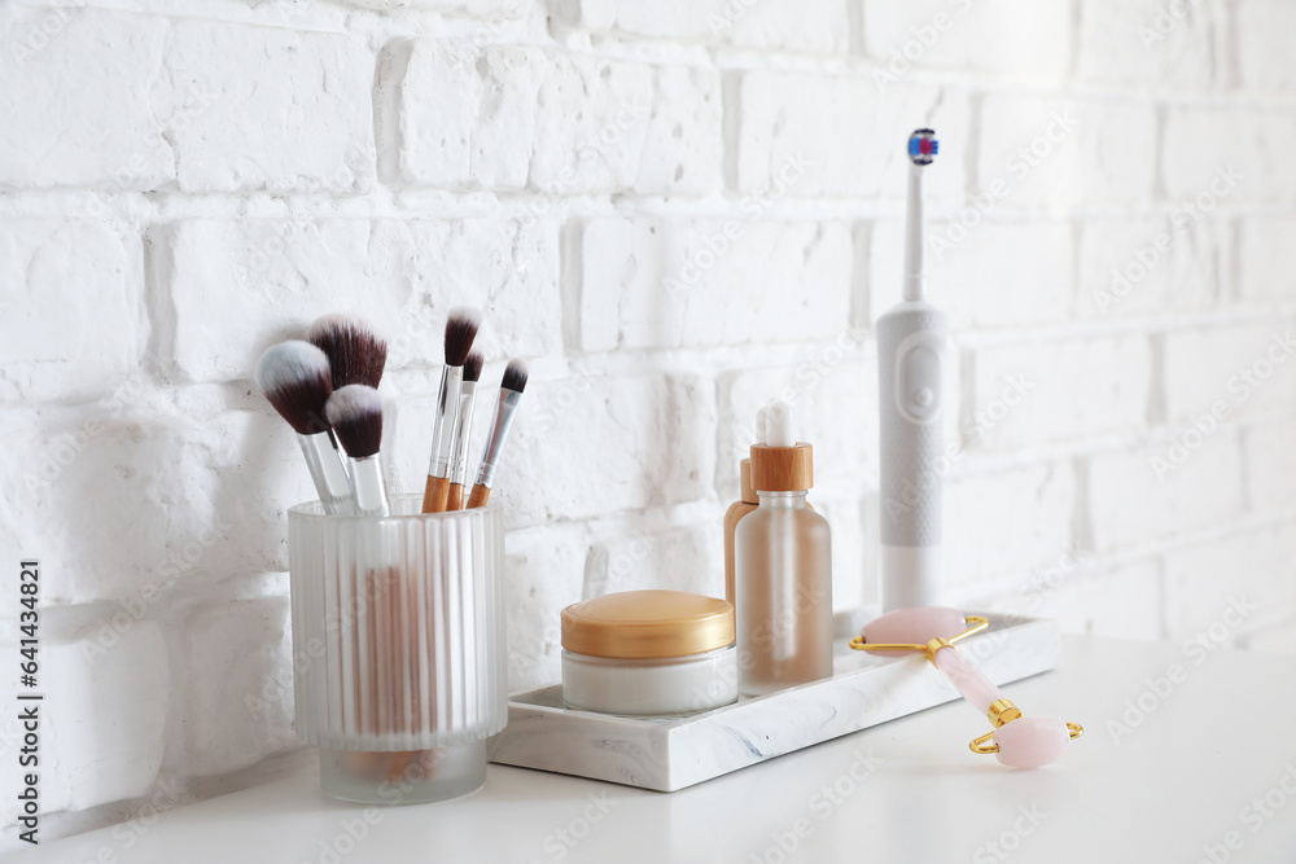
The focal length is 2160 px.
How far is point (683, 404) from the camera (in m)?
0.952
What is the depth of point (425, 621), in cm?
74.2
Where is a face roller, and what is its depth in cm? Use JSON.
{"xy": [970, 682], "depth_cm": 83.9}
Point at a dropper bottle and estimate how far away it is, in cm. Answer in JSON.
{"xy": [783, 569], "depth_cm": 85.3}
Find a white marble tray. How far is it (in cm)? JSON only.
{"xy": [756, 716], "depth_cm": 79.6}
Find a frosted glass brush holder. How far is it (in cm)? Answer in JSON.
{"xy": [399, 648], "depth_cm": 73.9}
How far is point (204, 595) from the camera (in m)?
0.781
